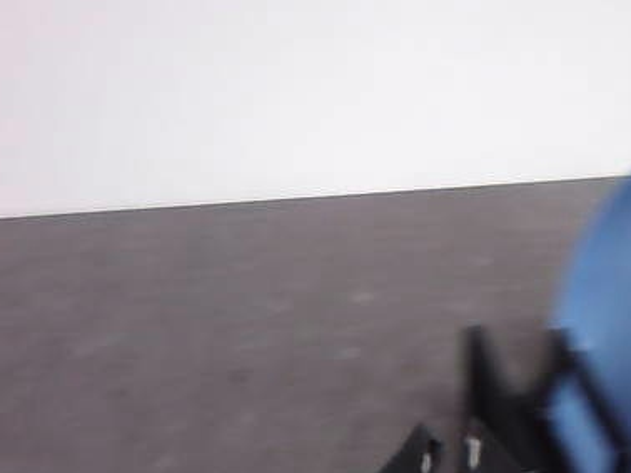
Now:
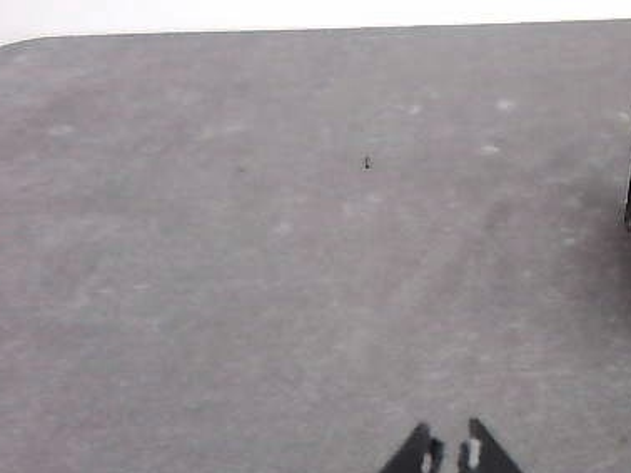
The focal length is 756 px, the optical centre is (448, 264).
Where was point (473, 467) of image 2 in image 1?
on the gripper
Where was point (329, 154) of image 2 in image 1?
[203, 368]
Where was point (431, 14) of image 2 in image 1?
[292, 189]
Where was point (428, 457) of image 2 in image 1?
on the gripper
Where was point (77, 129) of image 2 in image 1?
out of view
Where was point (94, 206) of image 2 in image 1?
out of view
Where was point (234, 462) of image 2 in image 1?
out of view
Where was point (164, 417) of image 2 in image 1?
out of view
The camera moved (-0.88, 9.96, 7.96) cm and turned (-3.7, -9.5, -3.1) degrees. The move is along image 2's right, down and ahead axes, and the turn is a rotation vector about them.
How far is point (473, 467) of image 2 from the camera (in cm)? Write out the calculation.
Same point in image 1: it moves with the camera, so can't triangulate
Depth by eye ≈ 10.7 cm
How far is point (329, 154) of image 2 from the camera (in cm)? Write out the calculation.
Same point in image 1: (203, 368)
Lens distortion: small
Without the rotation = (203, 368) rotated by (3.7, 9.5, 3.1) degrees = (333, 306)
Disparity in y = 306 − 154 = 152 px
Pixels from centre = 306 − 264 = 42 px
Depth = (focal length × move down − pixels from centre × move ahead) / disparity = (756 × 9.96 − 42 × 7.96) / 152 = (7529.76 − 334.32) / 152 = 7195.44 / 152 = 47.3 cm
